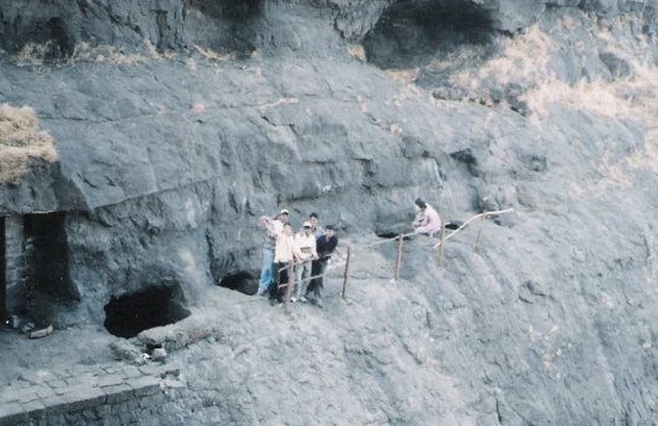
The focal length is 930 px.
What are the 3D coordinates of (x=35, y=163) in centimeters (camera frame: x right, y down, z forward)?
(-406, -69, 1281)

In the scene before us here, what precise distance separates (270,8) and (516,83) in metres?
7.42

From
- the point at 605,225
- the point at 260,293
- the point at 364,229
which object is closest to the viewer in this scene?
the point at 260,293

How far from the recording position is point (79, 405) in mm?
11428

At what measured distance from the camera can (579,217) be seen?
2095 cm

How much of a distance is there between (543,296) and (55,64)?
10.2m

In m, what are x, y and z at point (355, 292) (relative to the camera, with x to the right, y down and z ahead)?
(0.46, 1.37, 15.90)

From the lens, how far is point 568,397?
57.8ft

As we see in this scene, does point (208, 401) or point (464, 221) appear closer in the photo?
point (208, 401)

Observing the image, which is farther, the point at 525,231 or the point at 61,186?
the point at 525,231

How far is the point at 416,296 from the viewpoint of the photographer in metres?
16.5

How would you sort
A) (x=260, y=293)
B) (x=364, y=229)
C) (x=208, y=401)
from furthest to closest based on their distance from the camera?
(x=364, y=229)
(x=260, y=293)
(x=208, y=401)

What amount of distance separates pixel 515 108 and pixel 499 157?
7.05ft

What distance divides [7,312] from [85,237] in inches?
59.5

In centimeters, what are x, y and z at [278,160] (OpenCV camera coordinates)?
(-90, -92, 1636)

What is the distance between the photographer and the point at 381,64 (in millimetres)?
21226

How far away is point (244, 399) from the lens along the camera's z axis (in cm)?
1314

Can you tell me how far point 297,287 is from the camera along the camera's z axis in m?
15.0

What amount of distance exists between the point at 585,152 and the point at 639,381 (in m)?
6.22

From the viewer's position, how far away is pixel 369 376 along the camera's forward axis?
14766 millimetres

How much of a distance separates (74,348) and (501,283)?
28.0 feet

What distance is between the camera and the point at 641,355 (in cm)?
1984
